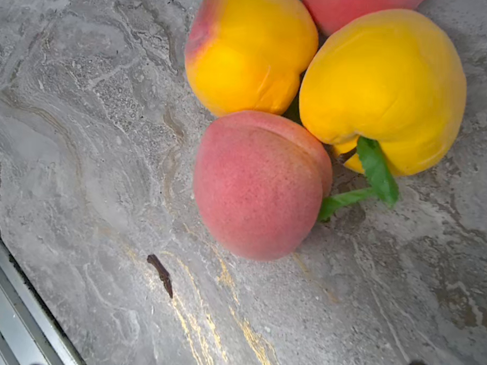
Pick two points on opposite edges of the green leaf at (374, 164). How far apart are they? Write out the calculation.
Real span ≈ 3.6 cm
Edge pixels: (362, 136), (392, 206)
Span in pixels = √((392 - 362)² + (206 - 136)²) = 76 px
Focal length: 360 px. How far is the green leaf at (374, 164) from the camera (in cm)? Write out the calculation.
Depth = focal length × real span / span in pixels = 360 × 3.6 / 76 = 17.1 cm
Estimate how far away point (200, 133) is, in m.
0.272
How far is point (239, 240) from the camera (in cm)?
18.3
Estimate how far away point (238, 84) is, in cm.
20.2
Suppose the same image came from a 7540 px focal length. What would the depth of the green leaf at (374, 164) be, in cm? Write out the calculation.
Depth = focal length × real span / span in pixels = 7540 × 3.6 / 76 = 357.2 cm
